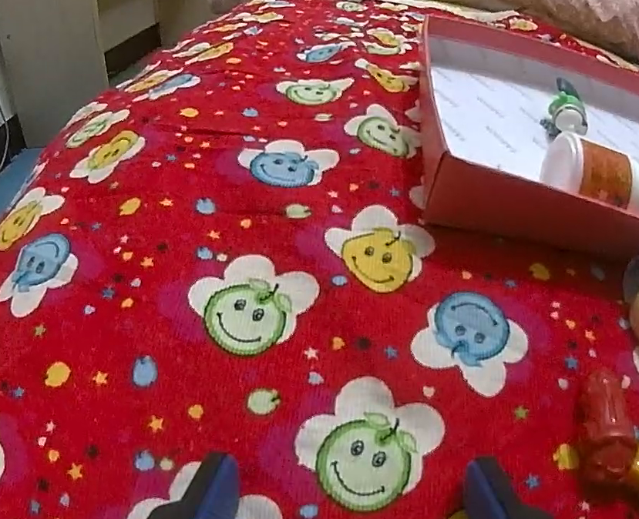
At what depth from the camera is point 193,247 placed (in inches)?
6.52

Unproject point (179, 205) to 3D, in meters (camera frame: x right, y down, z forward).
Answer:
(-0.055, -0.022, 0.180)

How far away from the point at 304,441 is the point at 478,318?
73 mm

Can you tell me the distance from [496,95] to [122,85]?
26.7 cm

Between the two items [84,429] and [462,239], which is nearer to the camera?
[84,429]

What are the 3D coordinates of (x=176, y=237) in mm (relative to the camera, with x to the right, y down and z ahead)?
(-52, -9, 168)

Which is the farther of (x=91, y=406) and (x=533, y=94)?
(x=533, y=94)

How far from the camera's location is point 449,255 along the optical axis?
0.565 ft

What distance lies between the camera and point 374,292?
0.16 meters

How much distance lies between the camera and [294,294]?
15.6 centimetres

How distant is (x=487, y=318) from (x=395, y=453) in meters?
0.06

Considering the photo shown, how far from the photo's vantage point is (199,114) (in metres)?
0.23

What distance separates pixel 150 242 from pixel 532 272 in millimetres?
143

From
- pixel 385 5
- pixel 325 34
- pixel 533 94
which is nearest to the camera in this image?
pixel 533 94

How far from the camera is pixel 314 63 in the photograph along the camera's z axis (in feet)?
0.95

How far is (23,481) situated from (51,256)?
3.41 inches

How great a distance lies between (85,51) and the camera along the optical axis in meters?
1.07

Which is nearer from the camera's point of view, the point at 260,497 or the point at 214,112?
the point at 260,497

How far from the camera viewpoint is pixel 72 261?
0.16 m

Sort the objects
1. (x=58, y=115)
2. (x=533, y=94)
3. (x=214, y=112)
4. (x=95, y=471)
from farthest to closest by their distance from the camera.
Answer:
1. (x=58, y=115)
2. (x=533, y=94)
3. (x=214, y=112)
4. (x=95, y=471)

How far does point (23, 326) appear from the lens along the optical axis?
142mm

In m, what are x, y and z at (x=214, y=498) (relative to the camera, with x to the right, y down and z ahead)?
(-0.024, 0.052, 0.093)

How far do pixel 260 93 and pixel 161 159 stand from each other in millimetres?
75
